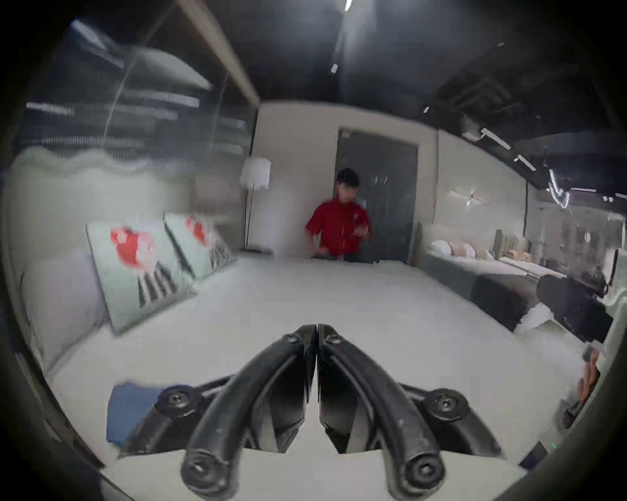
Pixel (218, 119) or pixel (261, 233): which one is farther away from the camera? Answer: Pixel (261, 233).
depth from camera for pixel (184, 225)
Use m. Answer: 0.87 m.
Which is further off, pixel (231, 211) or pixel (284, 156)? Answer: Pixel (284, 156).
